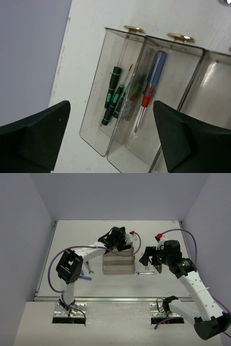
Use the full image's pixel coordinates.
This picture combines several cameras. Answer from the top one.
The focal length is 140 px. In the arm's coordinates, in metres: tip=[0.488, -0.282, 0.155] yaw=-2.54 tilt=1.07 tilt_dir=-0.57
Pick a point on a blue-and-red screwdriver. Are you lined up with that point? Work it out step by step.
Blue-and-red screwdriver: at (152, 83)
Going straight down, the gripper lands at: (156, 100)
Gap right in the image ~ 0.000 m
Gap up in the image ~ 0.029 m
Image right, in the arm's axes = (cos(yaw), sin(yaw)) = (cos(-2.54), sin(-2.54)) = (-0.824, -0.566)
Image up, in the arm's axes = (-sin(yaw), cos(yaw)) = (0.566, -0.824)
Move = gap right * image right + gap up * image up = 0.000 * (-0.824, -0.566) + 0.029 * (0.566, -0.824) = (0.016, -0.024) m
New position = tip + move = (0.488, -0.282) + (0.016, -0.024) = (0.504, -0.306) m
Distance to move = sqrt(0.016**2 + (-0.024)**2) = 0.029 m
Lined up (within 0.02 m)? 0.029 >= 0.02, so no
